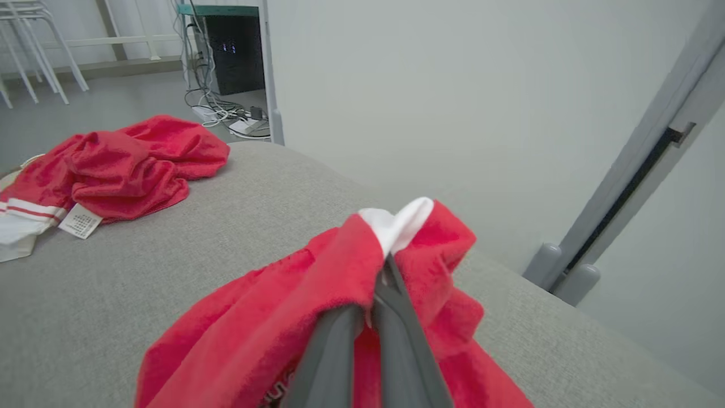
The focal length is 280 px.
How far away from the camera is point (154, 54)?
6.262ft

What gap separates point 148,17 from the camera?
1784mm

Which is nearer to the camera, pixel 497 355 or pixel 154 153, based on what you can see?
pixel 497 355

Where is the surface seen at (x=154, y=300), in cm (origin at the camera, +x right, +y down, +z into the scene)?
(-16.3, 5.8, 21.5)

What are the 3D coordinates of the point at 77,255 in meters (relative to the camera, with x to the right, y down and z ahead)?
(-0.262, 0.027, 0.247)

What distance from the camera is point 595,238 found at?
1.611 feet

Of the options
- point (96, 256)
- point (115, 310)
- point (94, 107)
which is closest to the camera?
point (115, 310)

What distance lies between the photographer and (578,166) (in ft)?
1.499

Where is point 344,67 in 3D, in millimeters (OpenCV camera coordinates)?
(-47, -407, 713)

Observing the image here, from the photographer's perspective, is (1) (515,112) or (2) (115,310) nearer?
(2) (115,310)

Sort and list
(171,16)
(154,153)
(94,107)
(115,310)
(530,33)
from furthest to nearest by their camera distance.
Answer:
1. (171,16)
2. (94,107)
3. (530,33)
4. (154,153)
5. (115,310)

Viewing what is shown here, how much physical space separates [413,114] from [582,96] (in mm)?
315

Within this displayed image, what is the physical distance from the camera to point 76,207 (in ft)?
0.848

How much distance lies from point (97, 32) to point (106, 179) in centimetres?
233.4

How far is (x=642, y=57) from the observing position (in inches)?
13.97

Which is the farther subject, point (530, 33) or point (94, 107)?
point (94, 107)

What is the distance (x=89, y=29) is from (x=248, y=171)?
228.0cm

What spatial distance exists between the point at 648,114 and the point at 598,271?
266mm

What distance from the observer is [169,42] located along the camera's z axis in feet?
6.310

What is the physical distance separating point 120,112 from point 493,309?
1946 mm

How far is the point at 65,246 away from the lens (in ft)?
0.842

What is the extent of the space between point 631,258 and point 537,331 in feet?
1.218

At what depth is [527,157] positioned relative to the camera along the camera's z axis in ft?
1.662
